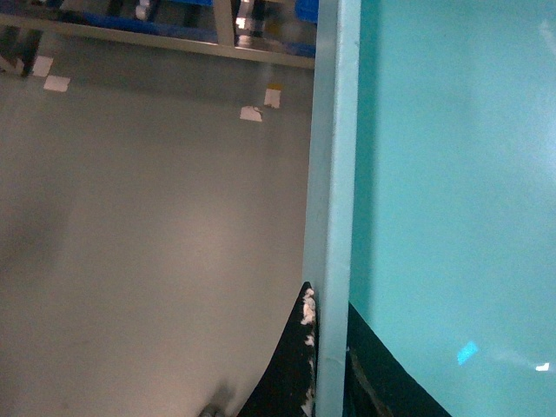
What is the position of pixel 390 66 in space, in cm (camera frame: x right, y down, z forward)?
(5.1, -7.3, 16.6)

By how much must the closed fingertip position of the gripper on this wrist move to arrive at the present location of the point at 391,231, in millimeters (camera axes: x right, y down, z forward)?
(39, -17, 55)

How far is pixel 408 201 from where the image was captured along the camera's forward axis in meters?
0.158

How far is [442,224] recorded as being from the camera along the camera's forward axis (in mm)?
159

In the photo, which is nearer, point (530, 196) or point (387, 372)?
point (387, 372)

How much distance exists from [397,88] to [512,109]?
0.059 m

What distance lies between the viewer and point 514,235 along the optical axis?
0.163m

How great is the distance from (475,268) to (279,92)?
41.62 inches

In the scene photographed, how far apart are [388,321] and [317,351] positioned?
0.088 m

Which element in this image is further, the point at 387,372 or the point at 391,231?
the point at 391,231

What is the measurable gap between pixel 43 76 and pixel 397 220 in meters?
1.296

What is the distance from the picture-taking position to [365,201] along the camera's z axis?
15.7cm

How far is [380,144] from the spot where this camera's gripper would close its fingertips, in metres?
0.090

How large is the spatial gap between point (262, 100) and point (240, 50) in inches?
9.85

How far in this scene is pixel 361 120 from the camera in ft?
0.535

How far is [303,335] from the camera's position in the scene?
0.071 meters

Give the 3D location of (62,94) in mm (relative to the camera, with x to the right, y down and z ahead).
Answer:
(-674, -381, 1068)

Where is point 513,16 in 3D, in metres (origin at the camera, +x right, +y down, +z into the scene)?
(0.116, -0.102, 0.175)

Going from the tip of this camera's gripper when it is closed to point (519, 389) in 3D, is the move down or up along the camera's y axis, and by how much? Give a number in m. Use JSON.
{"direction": "down", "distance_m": 0.054}

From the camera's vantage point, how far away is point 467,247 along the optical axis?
15.9 centimetres

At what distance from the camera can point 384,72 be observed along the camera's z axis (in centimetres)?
16.6

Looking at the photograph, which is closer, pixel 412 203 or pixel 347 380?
pixel 347 380

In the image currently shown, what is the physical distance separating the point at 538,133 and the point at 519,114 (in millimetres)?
13

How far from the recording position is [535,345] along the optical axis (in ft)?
0.521

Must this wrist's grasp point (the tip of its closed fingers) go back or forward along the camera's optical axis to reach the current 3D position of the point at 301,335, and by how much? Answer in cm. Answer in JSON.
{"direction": "back", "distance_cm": 3.0}
